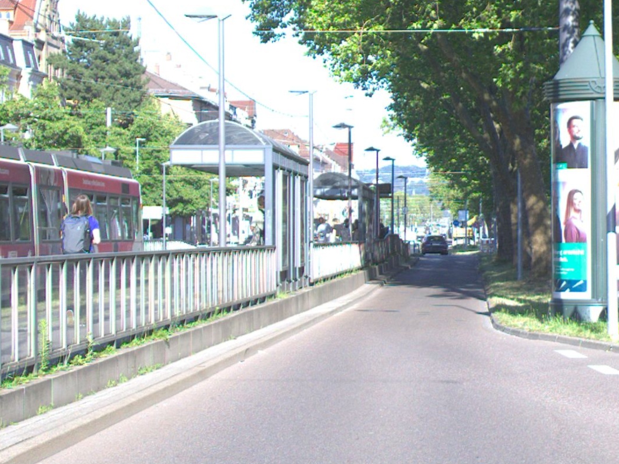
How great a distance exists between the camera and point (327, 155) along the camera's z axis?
46.8m

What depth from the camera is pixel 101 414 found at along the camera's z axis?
56.0 ft

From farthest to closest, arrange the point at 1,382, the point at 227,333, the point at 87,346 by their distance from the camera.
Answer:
the point at 227,333 → the point at 87,346 → the point at 1,382

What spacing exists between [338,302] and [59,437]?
2986 centimetres

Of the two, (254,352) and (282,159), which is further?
(282,159)

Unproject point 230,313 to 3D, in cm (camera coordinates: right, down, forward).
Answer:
(-106, 110, 2717)

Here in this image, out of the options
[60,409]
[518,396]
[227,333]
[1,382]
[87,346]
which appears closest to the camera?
[1,382]

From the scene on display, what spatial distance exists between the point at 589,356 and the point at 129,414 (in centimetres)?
1279

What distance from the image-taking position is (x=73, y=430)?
51.6ft

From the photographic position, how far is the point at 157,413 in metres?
17.7

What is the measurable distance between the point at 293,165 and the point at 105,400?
1918 centimetres

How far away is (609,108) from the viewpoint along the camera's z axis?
35086 millimetres

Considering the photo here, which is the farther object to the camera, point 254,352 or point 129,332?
point 254,352

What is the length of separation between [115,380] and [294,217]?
19448mm

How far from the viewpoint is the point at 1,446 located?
45.7 feet

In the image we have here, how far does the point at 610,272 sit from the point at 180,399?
17.1m

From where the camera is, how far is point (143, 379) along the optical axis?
19503mm

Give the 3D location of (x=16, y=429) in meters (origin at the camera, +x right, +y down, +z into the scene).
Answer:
(-2.08, 1.40, 14.41)

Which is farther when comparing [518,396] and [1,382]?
[518,396]

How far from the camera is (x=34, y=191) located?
41.4 m

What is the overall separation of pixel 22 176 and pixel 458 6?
2116cm

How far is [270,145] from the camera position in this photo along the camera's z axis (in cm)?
4300

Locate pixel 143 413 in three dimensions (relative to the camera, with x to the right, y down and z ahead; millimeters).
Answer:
(-1434, 1562, 17461)
